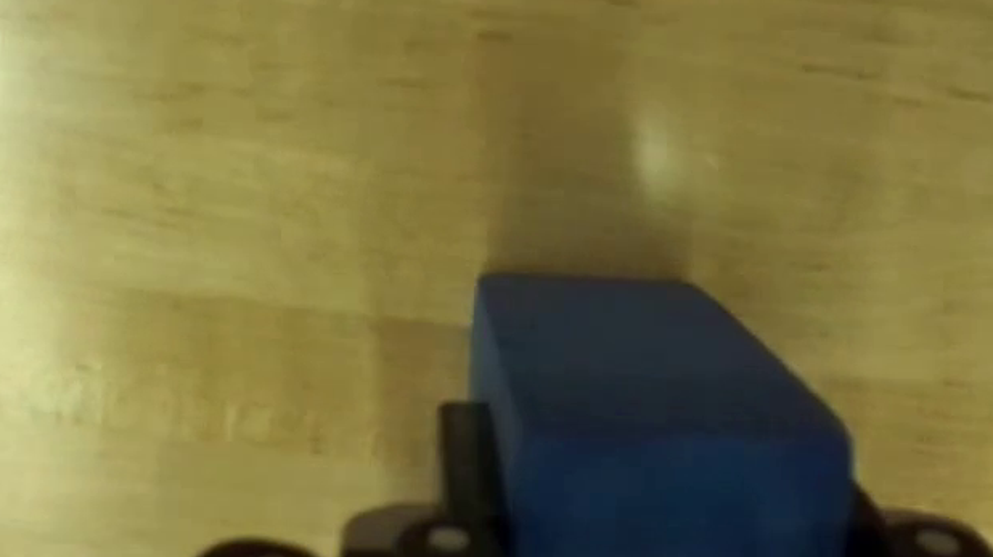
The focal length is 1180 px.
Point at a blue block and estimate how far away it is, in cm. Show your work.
Position in the image: (677, 450)
Endpoints: (509, 511), (846, 526)
Span in the image = sqrt((846 - 509)^2 + (526 - 511)^2) = 337 px
Physical span ≈ 3.8 cm
Distance = focal length * physical span / span in the image = 1180 * 3.8 / 337 = 13.3 cm
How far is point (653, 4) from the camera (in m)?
0.185
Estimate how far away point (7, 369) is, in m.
0.207
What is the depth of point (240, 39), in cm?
18.8
